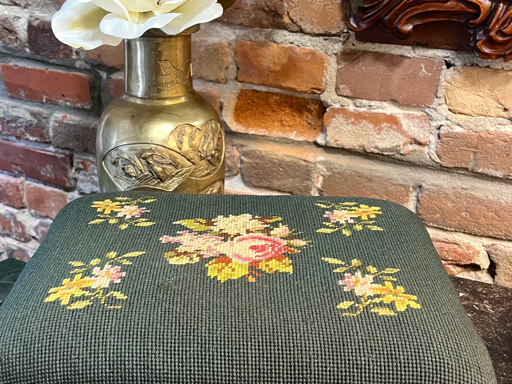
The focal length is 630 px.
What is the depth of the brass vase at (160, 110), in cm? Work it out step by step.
Opposite edges: (160, 31), (161, 190)
True size: about 19.2 cm
Size in pixels = sqrt((161 - 160)^2 + (190 - 31)^2) = 159 px
Distance = focal length * true size / size in pixels = 630 * 19.2 / 159 = 76.1 cm
